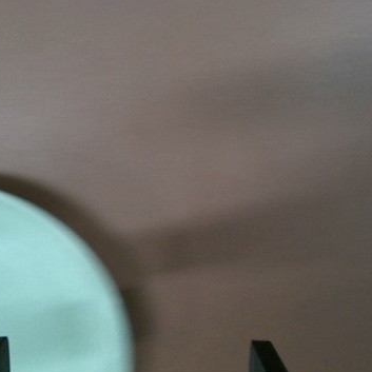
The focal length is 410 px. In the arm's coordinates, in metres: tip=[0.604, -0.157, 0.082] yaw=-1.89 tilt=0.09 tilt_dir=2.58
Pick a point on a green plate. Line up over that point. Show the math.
Green plate: at (26, 295)
Going straight down, the gripper lands at: (142, 281)
Gap right in the picture ≈ -0.071 m
Gap up in the picture ≈ -0.006 m
Picture right, in the arm's axes = (cos(yaw), sin(yaw)) = (cos(-1.89), sin(-1.89)) = (-0.314, -0.949)
Picture up, in the arm's axes = (-sin(yaw), cos(yaw)) = (0.949, -0.314)
Move = gap right × picture right + gap up × picture up = -0.071 × (-0.314, -0.949) + (-0.006) × (0.949, -0.314) = (0.017, 0.069) m
Goal = tip + move = (0.604, -0.157) + (0.017, 0.069) = (0.621, -0.088) m
Length of the move = √(0.017² + 0.069²) = 0.071 m
Lined up before the move (within 0.02 m)? 0.071 ≥ 0.02, so no
